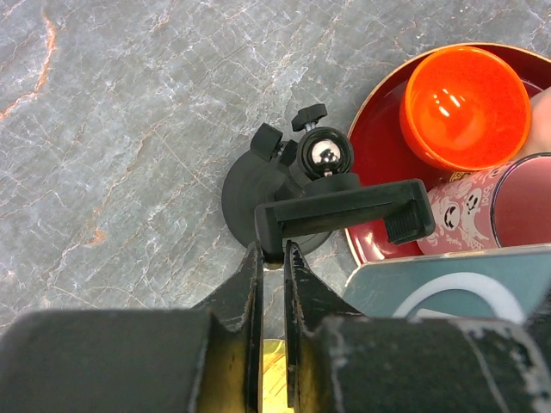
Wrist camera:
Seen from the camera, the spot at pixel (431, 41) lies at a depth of 35.8 centimeters.
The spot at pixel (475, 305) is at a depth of 10.3 centimeters.
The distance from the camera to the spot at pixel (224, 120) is 33.2 centimeters.
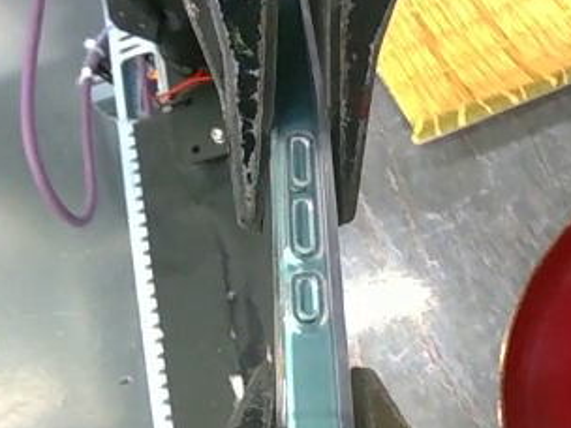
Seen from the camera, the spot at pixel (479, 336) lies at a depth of 44.8 centimeters.
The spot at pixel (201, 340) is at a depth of 50.3 centimeters.
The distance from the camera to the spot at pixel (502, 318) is 44.8 centimeters.
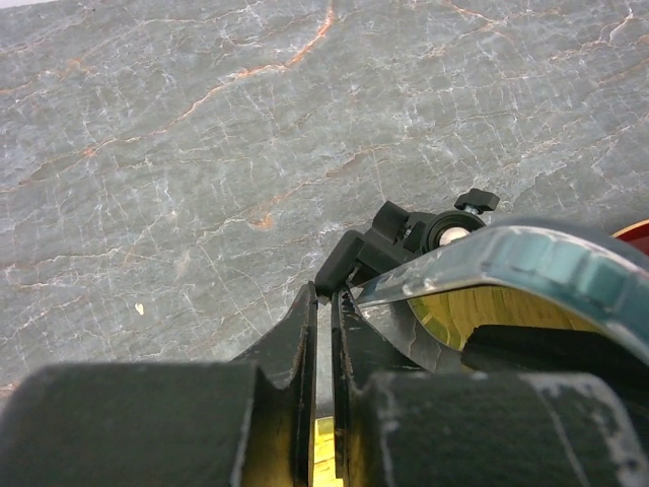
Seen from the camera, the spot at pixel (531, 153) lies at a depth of 34.2 centimeters.
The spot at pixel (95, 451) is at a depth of 3.1 centimeters.
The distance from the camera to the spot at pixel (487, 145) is 34.6 centimeters.
